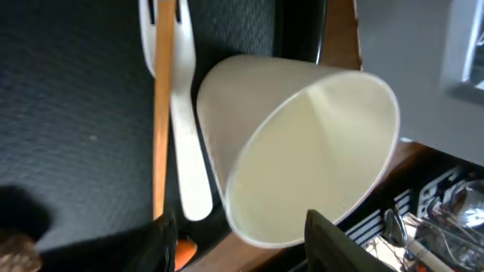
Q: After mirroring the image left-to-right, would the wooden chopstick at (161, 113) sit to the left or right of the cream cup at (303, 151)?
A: right
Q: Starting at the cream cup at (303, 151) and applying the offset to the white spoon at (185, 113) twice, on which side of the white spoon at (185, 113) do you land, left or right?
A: left
